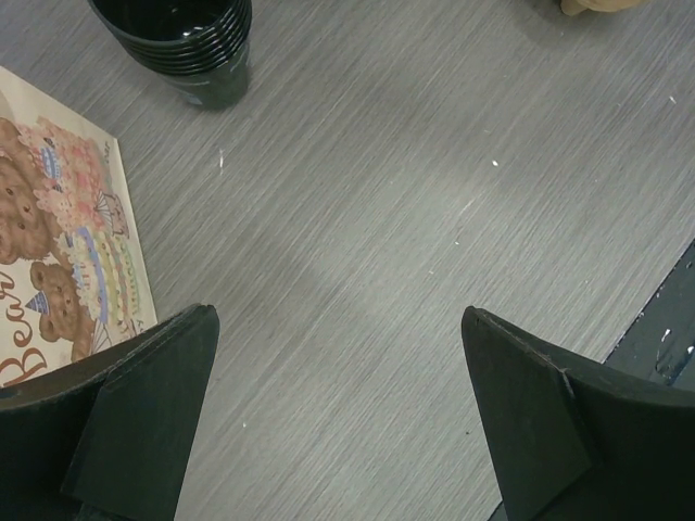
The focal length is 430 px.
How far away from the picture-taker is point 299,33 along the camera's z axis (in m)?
0.373

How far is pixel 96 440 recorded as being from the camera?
0.077 meters

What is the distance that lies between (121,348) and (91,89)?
34.6cm

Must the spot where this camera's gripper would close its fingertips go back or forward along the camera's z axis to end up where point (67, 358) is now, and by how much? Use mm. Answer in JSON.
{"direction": "forward", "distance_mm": 76}

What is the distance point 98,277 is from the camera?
0.906 feet

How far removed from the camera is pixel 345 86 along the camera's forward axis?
374 mm

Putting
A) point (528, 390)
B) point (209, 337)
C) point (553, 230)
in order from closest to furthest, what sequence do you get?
point (528, 390) → point (209, 337) → point (553, 230)

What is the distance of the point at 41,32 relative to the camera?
1.165 feet

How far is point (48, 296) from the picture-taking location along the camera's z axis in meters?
0.221

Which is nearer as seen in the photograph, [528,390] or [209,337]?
[528,390]

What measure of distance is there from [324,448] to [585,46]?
0.436m

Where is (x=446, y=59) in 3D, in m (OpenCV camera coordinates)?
(0.089, -0.184, 0.383)

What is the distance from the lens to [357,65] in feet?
1.233

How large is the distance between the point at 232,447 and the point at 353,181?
24.6 centimetres

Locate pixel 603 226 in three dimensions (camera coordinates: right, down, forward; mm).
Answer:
(233, -33, 388)

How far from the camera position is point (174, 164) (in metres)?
0.359

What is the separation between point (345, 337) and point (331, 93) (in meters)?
0.212

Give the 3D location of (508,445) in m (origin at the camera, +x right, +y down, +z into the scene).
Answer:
(0.042, 0.047, 0.110)

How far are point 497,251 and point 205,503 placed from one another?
328mm

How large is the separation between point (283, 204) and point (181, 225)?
87mm

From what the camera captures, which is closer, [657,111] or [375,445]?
[375,445]

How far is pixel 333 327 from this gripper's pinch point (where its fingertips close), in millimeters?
218

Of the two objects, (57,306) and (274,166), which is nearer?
(57,306)

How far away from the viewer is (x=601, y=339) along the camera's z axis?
1.255ft

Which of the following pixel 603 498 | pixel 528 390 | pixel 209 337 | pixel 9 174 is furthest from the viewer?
pixel 9 174

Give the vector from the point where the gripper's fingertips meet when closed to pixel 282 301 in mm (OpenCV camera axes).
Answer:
(-52, 14, 212)

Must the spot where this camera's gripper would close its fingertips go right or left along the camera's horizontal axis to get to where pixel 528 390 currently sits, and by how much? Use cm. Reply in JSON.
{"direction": "right", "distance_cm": 4.5}
